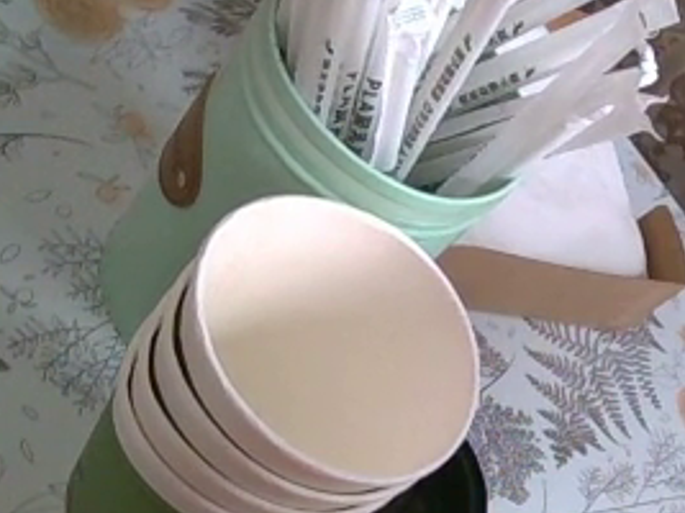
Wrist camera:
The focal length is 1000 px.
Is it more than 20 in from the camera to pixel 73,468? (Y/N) N.
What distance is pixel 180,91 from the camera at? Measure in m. Close to 0.517 m.
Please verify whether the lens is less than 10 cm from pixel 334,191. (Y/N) N.
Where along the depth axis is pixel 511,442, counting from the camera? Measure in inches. 19.7 in.
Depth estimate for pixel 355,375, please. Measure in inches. Maybe 11.0 in.
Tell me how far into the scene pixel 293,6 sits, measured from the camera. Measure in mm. Looks like 308 mm.
